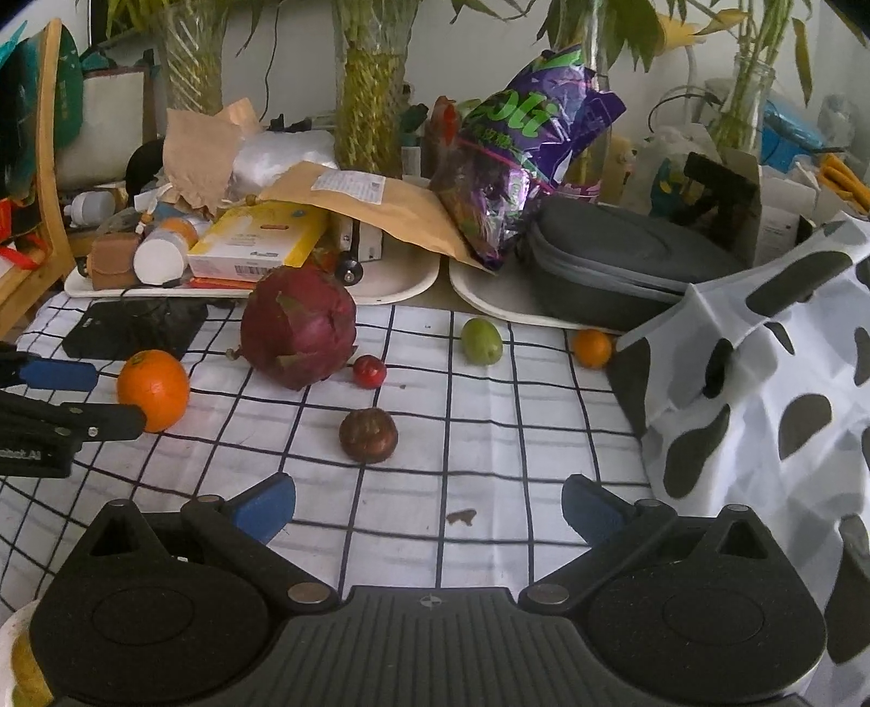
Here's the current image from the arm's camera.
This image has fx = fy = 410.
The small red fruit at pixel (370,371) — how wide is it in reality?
2.3 cm.
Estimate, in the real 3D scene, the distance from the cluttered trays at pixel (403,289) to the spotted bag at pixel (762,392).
27.1 cm.
